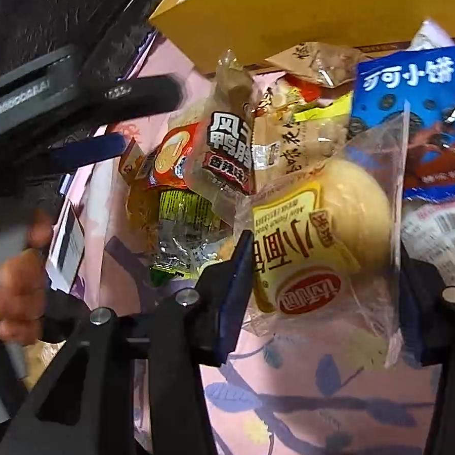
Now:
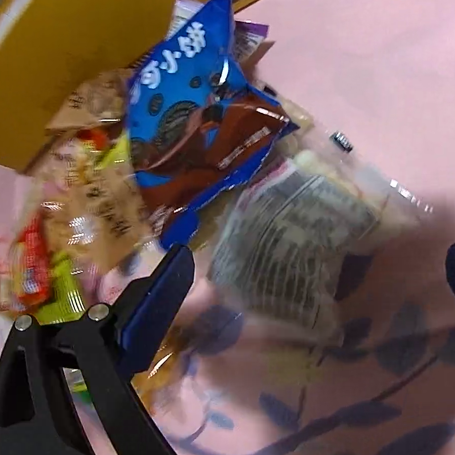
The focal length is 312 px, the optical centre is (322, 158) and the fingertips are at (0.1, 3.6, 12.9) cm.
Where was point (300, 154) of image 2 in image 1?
out of view
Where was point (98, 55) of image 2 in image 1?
[338, 27]
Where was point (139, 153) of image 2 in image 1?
[358, 133]
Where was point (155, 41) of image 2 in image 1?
[392, 41]
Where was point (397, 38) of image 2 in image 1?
out of view
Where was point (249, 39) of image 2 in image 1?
out of view
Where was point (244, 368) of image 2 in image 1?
[331, 329]
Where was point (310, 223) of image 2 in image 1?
out of view
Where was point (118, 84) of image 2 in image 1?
[350, 61]
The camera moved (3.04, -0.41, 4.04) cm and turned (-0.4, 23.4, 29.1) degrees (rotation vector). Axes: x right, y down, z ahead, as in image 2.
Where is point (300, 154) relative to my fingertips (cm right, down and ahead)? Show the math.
Match in image 1: out of view, so can't triangulate
Estimated depth ≈ 14.1 cm
Right of the camera = (x − centre x) × depth / focal length = (300 − 322) × 14.1 / 312 = -1.0 cm
Down from the camera = (y − centre y) × depth / focal length = (154 − 158) × 14.1 / 312 = -0.2 cm
Offset = (right, down, depth) − fingertips = (-1.0, -0.2, 14.1) − (0.1, 3.6, 12.9) = (-1.1, -3.8, 1.2) cm
If I closed now, would that point be between the fingertips? no
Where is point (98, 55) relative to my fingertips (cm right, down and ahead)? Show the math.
Match in image 1: (338, 27)
Lens distortion: too large to triangulate
Estimated depth ≈ 17.5 cm
Right of the camera ≈ -16.3 cm
Down from the camera ≈ -7.4 cm
Offset = (right, down, depth) − fingertips = (-16.3, -7.4, 17.5) − (0.1, 3.6, 12.9) = (-16.4, -11.0, 4.6) cm
If I closed now, would that point be between the fingertips? no
